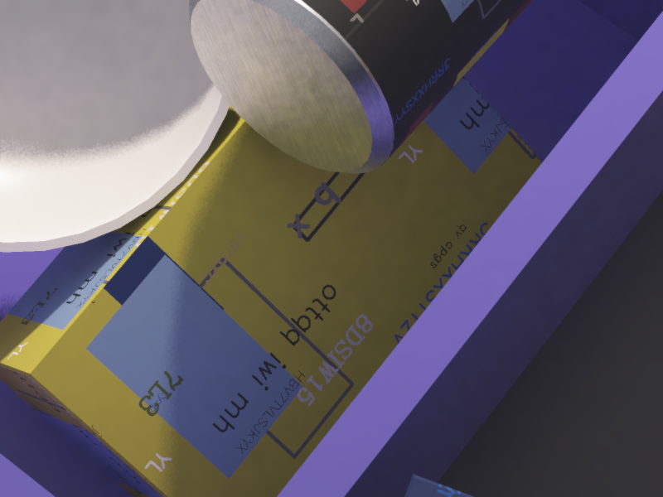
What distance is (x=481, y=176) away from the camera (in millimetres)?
652

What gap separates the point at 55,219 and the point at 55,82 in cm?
4.9

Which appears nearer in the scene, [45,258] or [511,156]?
[511,156]

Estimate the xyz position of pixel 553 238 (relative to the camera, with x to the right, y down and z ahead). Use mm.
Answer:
(60, -3, 542)

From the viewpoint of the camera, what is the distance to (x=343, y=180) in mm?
631

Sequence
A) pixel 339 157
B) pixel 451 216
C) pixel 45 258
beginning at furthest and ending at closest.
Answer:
pixel 45 258
pixel 451 216
pixel 339 157

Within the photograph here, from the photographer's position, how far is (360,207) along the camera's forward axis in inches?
24.96

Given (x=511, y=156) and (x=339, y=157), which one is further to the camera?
(x=511, y=156)

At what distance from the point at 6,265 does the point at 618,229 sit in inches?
8.47

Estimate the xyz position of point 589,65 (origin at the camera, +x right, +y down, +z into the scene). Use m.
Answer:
(0.094, -0.067, 0.729)

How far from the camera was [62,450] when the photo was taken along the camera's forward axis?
0.684 meters

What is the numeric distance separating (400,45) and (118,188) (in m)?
0.127

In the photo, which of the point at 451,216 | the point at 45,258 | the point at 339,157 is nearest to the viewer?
the point at 339,157

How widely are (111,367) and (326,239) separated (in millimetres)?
81

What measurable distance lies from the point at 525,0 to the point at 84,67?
5.93 inches

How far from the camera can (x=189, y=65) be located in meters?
0.639

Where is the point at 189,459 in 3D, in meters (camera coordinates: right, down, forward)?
(-0.044, 0.065, 0.613)

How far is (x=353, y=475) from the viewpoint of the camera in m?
0.510

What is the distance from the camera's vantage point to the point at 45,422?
687 mm

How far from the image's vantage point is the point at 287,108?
57.6 centimetres

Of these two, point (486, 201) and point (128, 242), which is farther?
point (486, 201)

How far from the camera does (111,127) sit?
0.647m

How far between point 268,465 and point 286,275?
2.36 inches
